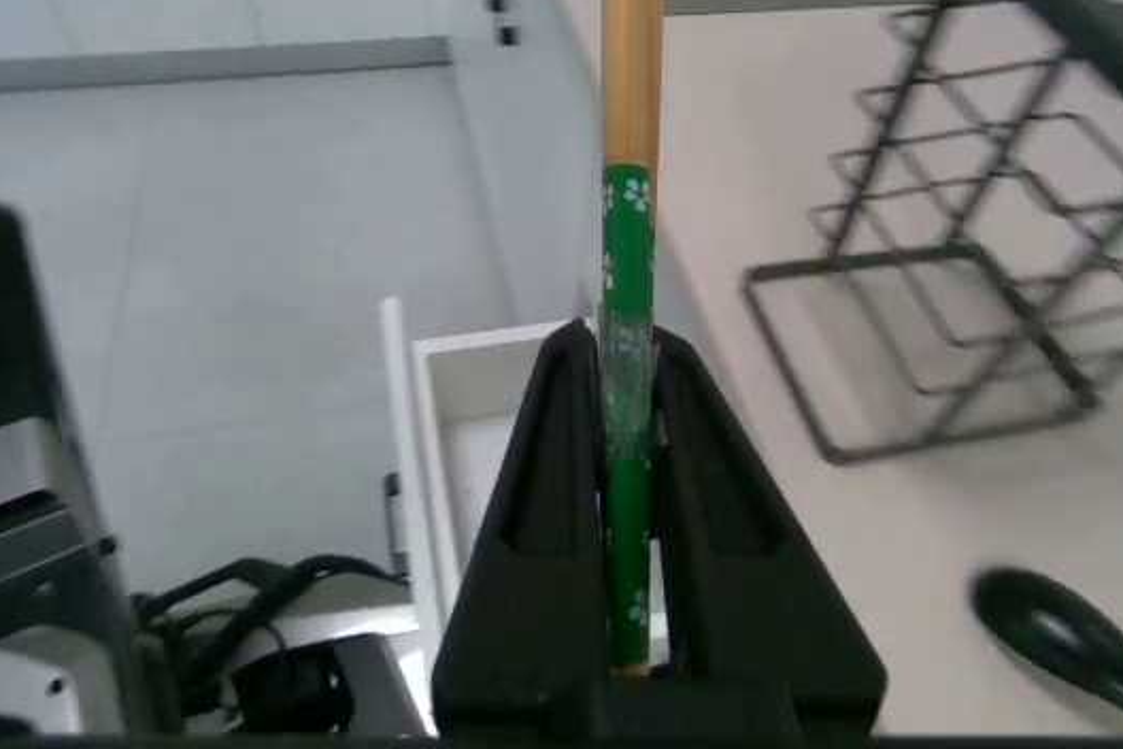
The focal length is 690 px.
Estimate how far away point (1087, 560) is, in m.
0.31
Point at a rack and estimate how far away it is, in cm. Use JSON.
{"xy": [956, 260], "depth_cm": 40.3}
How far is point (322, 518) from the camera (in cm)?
111.1
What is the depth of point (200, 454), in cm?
117.0
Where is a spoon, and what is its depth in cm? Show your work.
Position in the image: (1062, 635)
Edges: (1073, 685), (1111, 619)
Apparent size = sqrt((1111 - 1073)^2 + (685 - 619)^2) = 76 px
True size ≈ 3.0 cm
Depth = focal length * true size / apparent size = 690 * 3.0 / 76 = 27.2 cm
